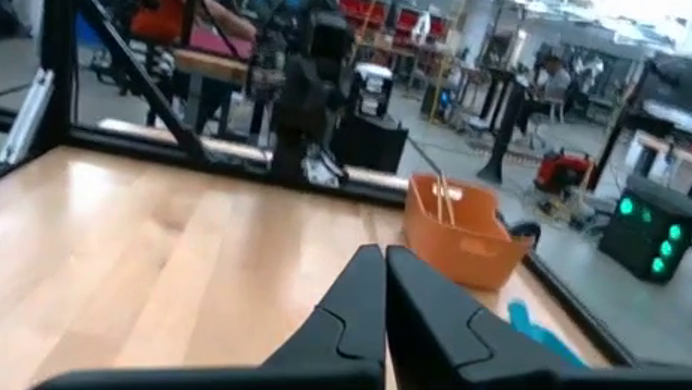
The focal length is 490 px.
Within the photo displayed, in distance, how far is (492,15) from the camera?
5109 mm

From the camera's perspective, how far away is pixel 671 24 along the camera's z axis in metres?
4.707

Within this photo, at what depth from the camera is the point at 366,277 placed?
0.087 meters

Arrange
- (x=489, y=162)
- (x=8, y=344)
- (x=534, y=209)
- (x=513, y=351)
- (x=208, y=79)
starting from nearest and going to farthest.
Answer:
(x=513, y=351) → (x=8, y=344) → (x=208, y=79) → (x=534, y=209) → (x=489, y=162)

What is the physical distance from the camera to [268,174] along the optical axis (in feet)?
2.543

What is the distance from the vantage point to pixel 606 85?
5085 mm

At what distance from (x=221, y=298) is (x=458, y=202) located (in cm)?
43.2

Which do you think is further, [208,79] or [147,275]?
[208,79]

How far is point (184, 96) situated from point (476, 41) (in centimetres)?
393.1

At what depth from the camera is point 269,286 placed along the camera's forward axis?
0.503 meters

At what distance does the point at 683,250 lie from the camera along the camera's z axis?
3213 mm

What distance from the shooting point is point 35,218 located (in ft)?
1.675

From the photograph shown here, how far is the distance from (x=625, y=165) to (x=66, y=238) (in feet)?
14.540

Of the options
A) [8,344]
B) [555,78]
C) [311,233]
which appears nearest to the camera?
[8,344]

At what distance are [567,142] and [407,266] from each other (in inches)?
217.86

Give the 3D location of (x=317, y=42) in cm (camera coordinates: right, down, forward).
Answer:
(-3.6, -18.9, 60.1)

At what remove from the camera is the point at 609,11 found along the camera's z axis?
16.000ft

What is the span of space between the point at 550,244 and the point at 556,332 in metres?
3.194

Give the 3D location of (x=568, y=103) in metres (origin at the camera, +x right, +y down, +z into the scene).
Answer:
(2.372, -0.973, 5.225)

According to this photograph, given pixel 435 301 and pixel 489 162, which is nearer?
pixel 435 301

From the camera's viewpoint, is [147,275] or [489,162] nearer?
[147,275]

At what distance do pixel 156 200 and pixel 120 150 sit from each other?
0.168m

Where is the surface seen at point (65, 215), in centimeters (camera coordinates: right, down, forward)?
(-31.5, 2.3, 53.2)
